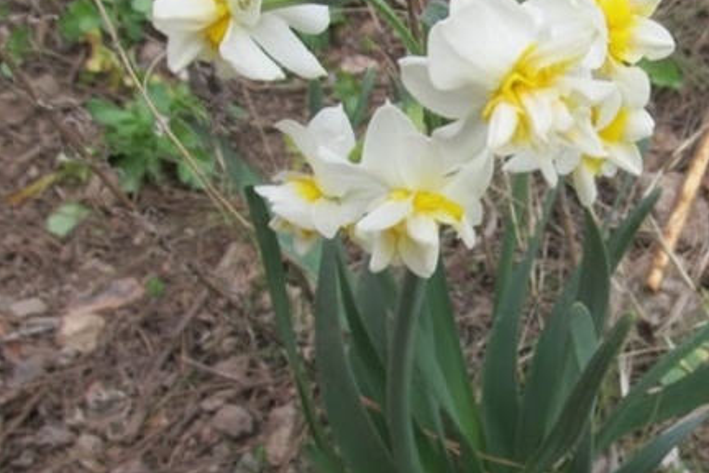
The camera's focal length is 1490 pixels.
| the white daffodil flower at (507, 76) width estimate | 4.6 centimetres |
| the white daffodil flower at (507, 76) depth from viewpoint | 38.6 centimetres |
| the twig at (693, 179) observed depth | 77.1 centimetres |
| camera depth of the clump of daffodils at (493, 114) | 38.8 centimetres |
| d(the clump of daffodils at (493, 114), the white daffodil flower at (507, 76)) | 1.1 centimetres |
